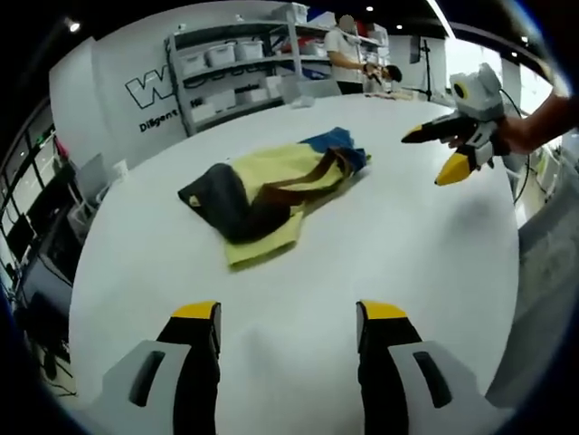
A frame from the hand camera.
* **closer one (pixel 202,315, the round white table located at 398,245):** Pixel 202,315
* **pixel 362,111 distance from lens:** 726 millimetres
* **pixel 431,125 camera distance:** 193 millimetres
